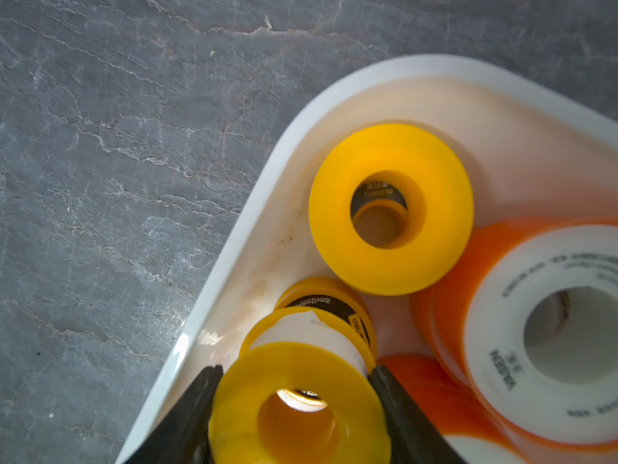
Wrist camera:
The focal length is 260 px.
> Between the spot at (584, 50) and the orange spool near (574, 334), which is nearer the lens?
The orange spool near (574, 334) and the spot at (584, 50) differ in depth, and the closer of them is the orange spool near (574, 334).
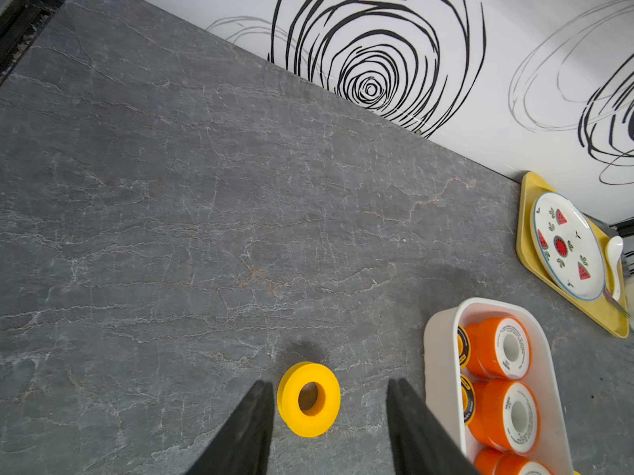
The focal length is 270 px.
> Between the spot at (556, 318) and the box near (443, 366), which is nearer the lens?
The box near (443, 366) and the spot at (556, 318) differ in depth, and the closer of them is the box near (443, 366).
